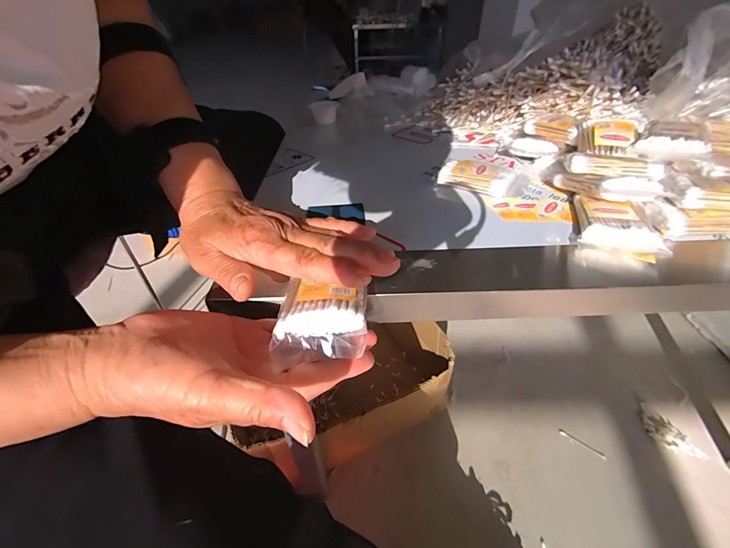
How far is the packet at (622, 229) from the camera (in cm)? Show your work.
Edges: (579, 228), (671, 251)
Actual size ≈ 8.7 cm
Size in pixels = sqrt((671 - 579)^2 + (251 - 228)^2) = 95 px
Focal length ≈ 340 px
Depth = focal length * actual size / size in pixels = 340 * 8.7 / 95 = 31.1 cm
